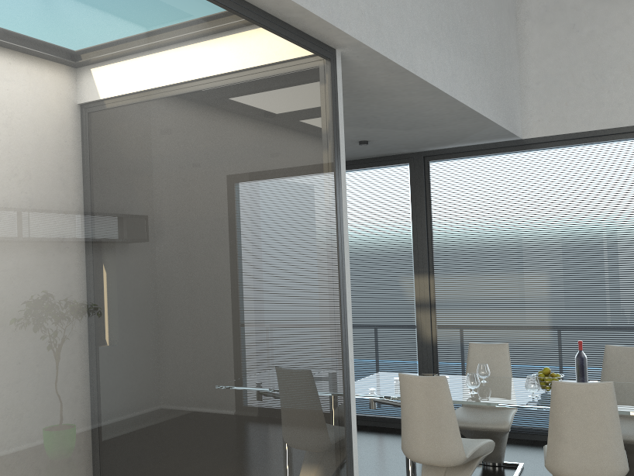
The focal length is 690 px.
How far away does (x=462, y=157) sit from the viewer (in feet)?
21.3

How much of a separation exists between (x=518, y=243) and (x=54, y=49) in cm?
504

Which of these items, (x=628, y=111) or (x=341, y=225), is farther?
(x=628, y=111)

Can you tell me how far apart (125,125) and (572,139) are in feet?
15.9

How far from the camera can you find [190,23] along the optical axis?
241cm

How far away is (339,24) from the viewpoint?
10.1 feet

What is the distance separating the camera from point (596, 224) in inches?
233

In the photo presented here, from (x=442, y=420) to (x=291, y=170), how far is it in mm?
1991

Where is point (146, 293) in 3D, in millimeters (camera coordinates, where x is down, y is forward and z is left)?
(173, 2147, 534)

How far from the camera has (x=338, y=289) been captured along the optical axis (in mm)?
3268

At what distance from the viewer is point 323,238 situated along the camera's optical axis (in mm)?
3168

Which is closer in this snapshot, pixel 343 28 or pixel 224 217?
pixel 224 217

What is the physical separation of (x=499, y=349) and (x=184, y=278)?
3.75 metres

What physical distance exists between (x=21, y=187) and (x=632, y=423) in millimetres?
4327

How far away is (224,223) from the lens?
8.26 feet

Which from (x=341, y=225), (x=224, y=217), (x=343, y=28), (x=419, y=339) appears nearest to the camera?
(x=224, y=217)

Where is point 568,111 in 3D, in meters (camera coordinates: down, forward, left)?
(-1.11, 6.01, -2.20)

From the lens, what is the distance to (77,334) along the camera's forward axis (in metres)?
1.90

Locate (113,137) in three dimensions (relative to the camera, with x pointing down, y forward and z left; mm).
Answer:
(-300, 2065, 609)

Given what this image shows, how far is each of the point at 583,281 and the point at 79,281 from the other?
16.5 feet

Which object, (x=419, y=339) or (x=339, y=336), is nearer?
(x=339, y=336)

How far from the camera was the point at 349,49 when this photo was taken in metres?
3.38

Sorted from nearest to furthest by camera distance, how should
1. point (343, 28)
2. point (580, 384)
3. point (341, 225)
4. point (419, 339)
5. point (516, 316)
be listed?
1. point (343, 28)
2. point (341, 225)
3. point (580, 384)
4. point (516, 316)
5. point (419, 339)
